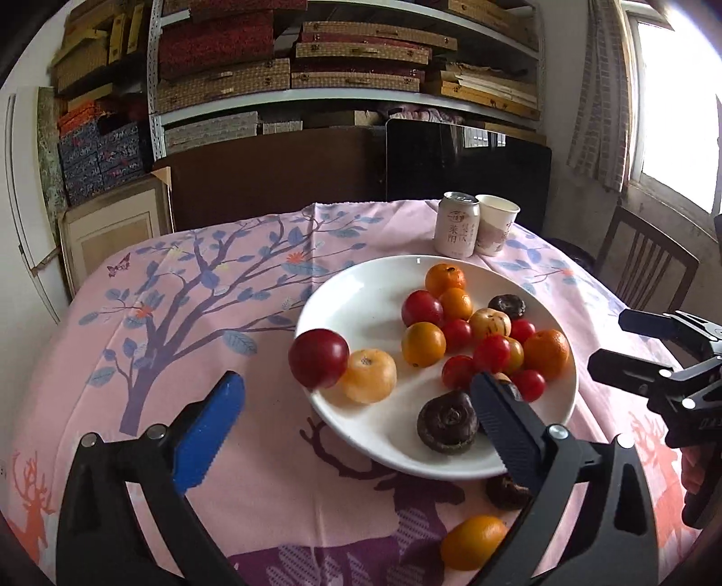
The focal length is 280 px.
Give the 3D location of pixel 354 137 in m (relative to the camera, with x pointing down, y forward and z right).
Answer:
(-0.628, 0.962, -0.013)

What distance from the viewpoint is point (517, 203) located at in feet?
3.880

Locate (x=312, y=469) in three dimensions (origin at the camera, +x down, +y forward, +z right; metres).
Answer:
(0.116, 0.161, -0.030)

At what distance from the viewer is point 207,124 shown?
2.678ft

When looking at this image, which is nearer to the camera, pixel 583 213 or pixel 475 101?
pixel 475 101

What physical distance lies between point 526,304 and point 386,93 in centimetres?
106.4

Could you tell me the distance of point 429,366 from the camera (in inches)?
8.99

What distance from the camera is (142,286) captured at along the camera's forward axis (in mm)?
325

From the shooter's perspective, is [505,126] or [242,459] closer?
[242,459]

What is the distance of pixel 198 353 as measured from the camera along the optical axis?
237mm

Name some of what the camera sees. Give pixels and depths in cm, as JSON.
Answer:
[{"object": "table", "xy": [180, 315], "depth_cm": 27.8}, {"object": "red plum", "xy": [318, 358], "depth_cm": 16.9}, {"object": "drink can", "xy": [456, 223], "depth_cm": 36.4}, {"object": "paper cup", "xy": [496, 223], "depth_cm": 36.7}, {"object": "dark fruit", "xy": [505, 491], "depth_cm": 12.7}, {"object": "white plate", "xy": [361, 297], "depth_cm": 29.0}]

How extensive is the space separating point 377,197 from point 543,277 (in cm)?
86.8

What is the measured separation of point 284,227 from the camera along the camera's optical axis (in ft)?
1.472

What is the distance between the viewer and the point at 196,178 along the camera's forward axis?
2.866 ft

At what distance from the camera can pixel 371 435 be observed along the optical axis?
6.61 inches

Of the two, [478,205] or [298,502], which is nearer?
[298,502]

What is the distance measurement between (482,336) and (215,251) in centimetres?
39.7

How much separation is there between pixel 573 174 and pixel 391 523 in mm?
1653
